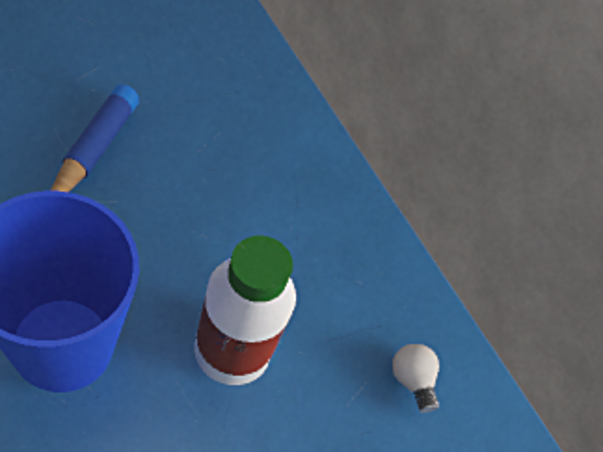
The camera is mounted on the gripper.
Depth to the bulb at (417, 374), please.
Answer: around 445 mm
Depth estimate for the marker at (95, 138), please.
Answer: around 493 mm
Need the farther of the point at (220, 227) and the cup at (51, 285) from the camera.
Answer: the point at (220, 227)
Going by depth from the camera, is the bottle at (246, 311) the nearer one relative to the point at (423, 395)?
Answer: yes
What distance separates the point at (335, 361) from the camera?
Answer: around 462 mm
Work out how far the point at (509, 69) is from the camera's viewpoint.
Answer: around 941 mm
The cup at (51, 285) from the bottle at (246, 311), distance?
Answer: around 129 mm
